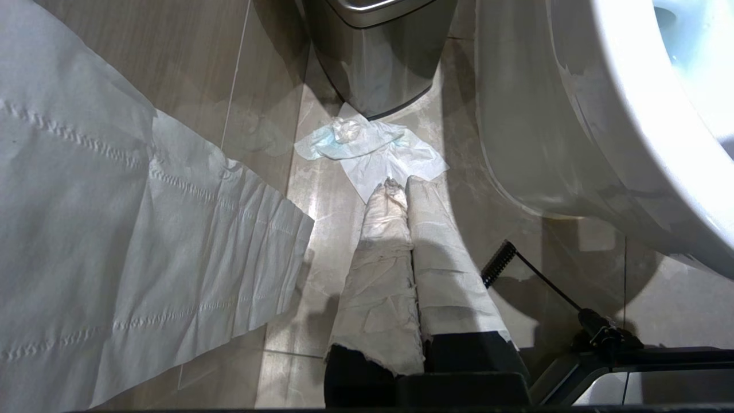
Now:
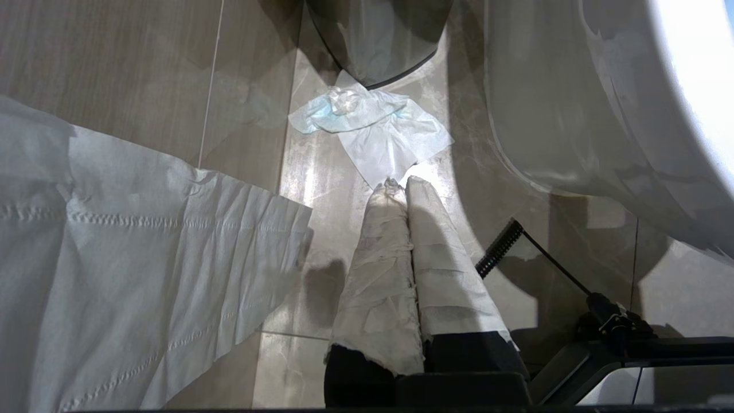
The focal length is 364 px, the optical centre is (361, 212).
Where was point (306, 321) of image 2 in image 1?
[306, 340]
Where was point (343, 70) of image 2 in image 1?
[345, 102]
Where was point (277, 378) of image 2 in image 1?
[278, 397]
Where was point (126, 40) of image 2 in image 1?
[165, 67]
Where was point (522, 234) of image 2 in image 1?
[515, 255]
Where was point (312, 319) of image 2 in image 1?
[312, 338]
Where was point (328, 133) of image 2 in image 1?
[331, 160]
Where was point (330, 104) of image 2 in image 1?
[333, 133]
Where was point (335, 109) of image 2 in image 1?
[337, 138]
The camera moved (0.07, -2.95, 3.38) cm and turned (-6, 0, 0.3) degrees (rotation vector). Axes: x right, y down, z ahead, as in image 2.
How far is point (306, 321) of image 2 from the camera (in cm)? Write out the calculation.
Same point in image 1: (306, 340)
Lens distortion: small
Without the rotation = (306, 340) rotated by (6, 0, -0.3) degrees = (308, 299)
Disparity in y = 299 - 321 = -22 px
Pixels from centre = 299 - 212 = 87 px
Depth = (focal length * move down - pixels from centre * move ahead) / disparity = (364 * (-2.95) - 87 * 3.38) / (-22) = (-1073.8 - 294.06) / (-22) = -1367.86 / (-22) = 62.2 cm
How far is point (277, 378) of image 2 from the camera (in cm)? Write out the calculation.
Same point in image 1: (278, 397)
Lens distortion: small
Without the rotation = (278, 397) rotated by (6, 0, -0.3) degrees = (283, 352)
Disparity in y = 352 - 378 = -26 px
Pixels from centre = 352 - 212 = 140 px
Depth = (focal length * move down - pixels from centre * move ahead) / disparity = (364 * (-2.95) - 140 * 3.38) / (-26) = (-1073.8 - 473.2) / (-26) = -1547 / (-26) = 59.5 cm
